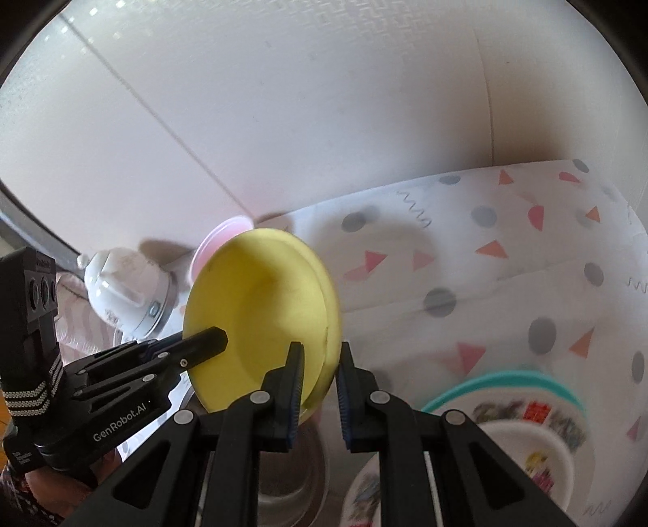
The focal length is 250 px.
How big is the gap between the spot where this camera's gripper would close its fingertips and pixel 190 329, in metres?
0.10

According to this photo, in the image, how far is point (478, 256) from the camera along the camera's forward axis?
0.21 metres

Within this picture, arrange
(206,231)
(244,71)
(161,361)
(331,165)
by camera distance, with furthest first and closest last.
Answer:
(206,231), (331,165), (244,71), (161,361)

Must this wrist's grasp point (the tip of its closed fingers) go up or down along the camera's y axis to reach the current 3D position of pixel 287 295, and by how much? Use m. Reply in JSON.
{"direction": "up", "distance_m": 0.026}

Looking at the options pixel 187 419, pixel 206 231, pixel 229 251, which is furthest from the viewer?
pixel 206 231

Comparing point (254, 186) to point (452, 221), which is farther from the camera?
point (254, 186)

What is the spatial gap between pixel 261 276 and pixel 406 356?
0.451 ft

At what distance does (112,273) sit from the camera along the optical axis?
0.30 m

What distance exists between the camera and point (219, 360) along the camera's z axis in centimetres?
16.4

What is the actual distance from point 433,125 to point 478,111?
71 mm

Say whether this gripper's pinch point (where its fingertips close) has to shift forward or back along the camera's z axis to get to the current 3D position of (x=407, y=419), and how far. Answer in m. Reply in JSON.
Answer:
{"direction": "back", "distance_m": 0.064}

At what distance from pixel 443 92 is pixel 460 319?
261 mm

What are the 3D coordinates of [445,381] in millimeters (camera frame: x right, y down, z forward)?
(104, 83, 172)

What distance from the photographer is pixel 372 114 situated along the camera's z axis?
246 millimetres

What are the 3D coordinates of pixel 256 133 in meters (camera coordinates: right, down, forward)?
(-0.077, -0.184, 0.267)

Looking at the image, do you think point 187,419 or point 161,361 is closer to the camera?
point 187,419

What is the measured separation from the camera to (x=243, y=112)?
24.1 cm

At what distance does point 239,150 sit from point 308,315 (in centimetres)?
25.5

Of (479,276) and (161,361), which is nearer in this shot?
(161,361)

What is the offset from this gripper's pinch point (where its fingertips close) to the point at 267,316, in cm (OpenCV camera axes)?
(-3.6, -1.1, 3.8)

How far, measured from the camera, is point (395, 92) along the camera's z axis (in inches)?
8.57

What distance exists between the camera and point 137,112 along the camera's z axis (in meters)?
0.21

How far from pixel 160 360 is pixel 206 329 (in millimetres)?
45

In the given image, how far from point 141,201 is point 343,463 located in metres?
0.47

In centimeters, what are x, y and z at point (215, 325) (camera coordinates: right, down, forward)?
(-7.6, 3.4, 17.2)

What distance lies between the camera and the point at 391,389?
18.9 cm

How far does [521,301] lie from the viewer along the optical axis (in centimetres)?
16.8
